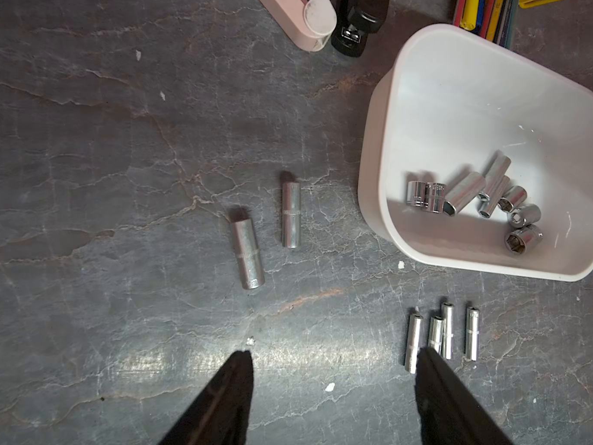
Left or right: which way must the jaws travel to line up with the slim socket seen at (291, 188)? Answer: Left
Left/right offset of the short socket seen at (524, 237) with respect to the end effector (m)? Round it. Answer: Right: 0.20m
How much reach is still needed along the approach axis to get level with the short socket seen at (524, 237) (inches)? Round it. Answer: 7in
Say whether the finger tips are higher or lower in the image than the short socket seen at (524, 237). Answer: Lower
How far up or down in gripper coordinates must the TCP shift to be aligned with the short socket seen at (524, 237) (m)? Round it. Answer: Down: 0.08m
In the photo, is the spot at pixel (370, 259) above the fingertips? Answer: Yes
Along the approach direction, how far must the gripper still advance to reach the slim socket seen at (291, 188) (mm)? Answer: 144mm
